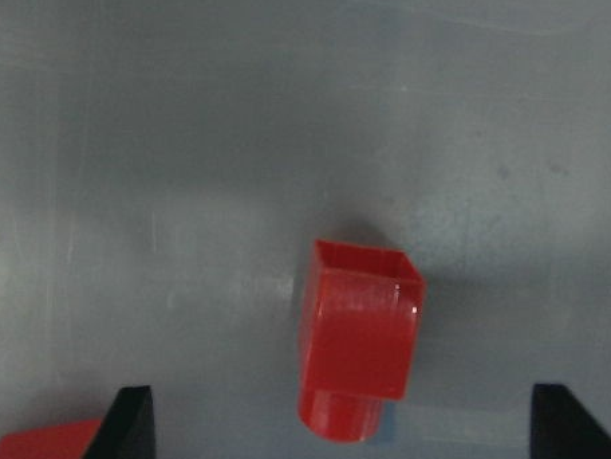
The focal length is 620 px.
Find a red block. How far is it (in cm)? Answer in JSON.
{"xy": [363, 289], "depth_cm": 17.9}
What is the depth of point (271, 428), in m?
0.224
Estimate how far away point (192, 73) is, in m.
0.202
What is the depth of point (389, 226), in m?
0.214
